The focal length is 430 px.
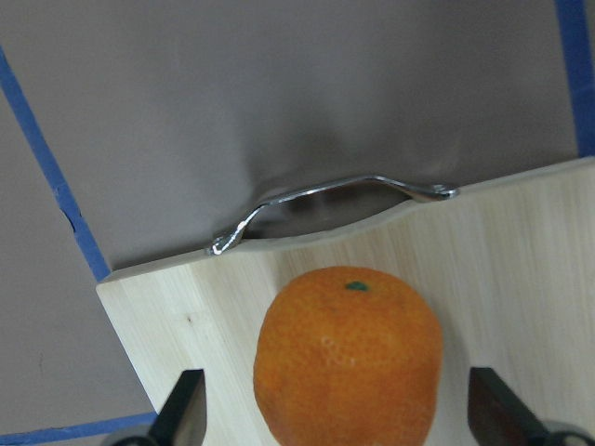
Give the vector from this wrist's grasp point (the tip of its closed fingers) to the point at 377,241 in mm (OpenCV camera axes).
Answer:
(22, -50, 30)

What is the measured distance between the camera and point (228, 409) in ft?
0.767

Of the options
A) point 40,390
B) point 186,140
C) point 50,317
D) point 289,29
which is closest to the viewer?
point 289,29

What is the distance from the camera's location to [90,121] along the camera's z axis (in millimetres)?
199

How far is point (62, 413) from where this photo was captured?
0.871 ft

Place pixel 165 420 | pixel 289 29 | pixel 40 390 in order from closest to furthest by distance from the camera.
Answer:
pixel 165 420 < pixel 289 29 < pixel 40 390

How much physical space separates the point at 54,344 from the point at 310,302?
18.0 centimetres

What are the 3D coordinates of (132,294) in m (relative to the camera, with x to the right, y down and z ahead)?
(-0.084, 0.036, 0.214)

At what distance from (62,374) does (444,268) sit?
8.89 inches

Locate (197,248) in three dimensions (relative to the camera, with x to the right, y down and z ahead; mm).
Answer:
(-51, 13, 213)

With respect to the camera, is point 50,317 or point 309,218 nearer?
point 309,218

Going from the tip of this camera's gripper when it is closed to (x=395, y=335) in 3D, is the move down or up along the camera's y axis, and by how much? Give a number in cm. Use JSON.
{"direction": "up", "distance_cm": 2.1}

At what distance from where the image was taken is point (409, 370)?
14.0cm

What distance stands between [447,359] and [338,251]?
0.244 ft

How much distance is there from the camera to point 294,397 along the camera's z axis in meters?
0.141

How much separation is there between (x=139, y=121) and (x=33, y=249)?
96 millimetres

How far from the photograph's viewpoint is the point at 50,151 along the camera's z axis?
20.7cm

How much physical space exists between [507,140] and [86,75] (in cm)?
18.4

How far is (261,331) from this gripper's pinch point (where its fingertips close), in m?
0.032

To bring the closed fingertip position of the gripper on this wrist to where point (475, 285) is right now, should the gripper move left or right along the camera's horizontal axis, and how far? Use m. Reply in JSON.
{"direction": "right", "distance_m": 0.065}

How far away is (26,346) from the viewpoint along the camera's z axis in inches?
9.87

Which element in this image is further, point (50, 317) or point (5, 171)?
point (50, 317)

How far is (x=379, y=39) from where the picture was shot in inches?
6.73

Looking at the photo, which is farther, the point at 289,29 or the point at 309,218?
the point at 309,218

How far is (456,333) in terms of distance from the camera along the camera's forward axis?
199 millimetres

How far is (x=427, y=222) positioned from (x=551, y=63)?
77 millimetres

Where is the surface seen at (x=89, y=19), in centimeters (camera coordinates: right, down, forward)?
(-9.1, -8.7, 18.4)
